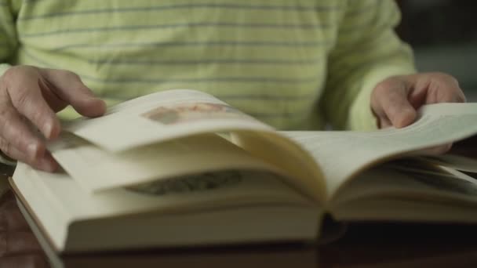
the turning page at (162, 121) observed depth = 75.7 centimeters
